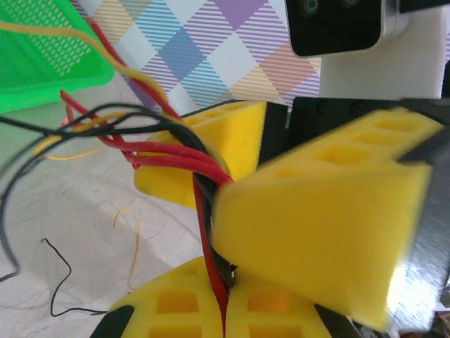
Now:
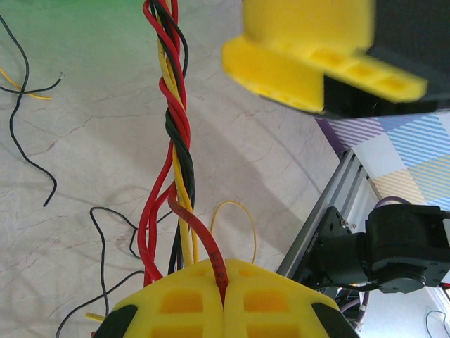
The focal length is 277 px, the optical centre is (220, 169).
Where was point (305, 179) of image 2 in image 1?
[198, 245]
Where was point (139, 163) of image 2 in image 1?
[37, 262]
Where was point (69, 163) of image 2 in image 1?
out of view
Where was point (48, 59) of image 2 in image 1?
out of view
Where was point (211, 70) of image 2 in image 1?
[107, 164]
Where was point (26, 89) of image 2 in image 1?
out of view
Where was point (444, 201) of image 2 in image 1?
hidden
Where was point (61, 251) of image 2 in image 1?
out of view
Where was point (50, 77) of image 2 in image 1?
out of view
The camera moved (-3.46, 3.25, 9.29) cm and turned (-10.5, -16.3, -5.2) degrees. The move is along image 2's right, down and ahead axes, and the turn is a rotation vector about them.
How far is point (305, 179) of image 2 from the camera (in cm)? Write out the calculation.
In image 1: (198, 245)
Lens distortion: small
Corrected for the turn = (198, 245) rotated by (10.5, 16.3, 5.2) degrees = (273, 194)
Shift in x = 273 - 305 = -32 px
Pixels from centre = 273 - 220 = 53 px
Depth = (focal length * move right - pixels from centre * move ahead) / shift = (277 * (-3.46) - 53 * 9.29) / (-32) = (-958.42 - 492.37) / (-32) = -1450.79 / (-32) = 45.3 cm
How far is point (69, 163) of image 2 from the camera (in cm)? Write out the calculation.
In image 1: out of view, so can't triangulate
Depth ~ 22.0 cm
